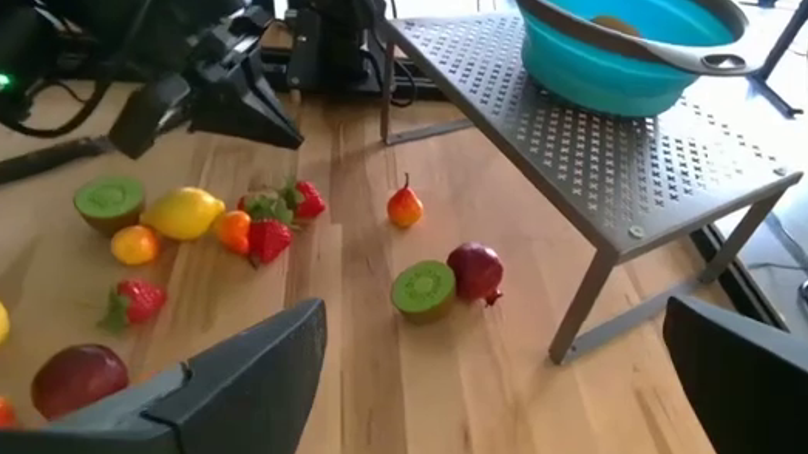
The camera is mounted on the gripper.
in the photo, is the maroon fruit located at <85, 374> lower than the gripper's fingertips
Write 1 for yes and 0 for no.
1.
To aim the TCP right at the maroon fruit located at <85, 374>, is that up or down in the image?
Down.
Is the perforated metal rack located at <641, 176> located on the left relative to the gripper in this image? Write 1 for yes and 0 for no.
0
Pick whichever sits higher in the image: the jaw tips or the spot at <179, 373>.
The jaw tips.
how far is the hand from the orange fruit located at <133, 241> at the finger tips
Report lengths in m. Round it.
0.37 m.
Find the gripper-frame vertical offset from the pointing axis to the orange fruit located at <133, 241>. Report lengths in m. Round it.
0.09 m down.
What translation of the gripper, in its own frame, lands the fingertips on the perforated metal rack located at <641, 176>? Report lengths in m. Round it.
0.12 m to the right, 0.04 m down, 0.25 m forward.
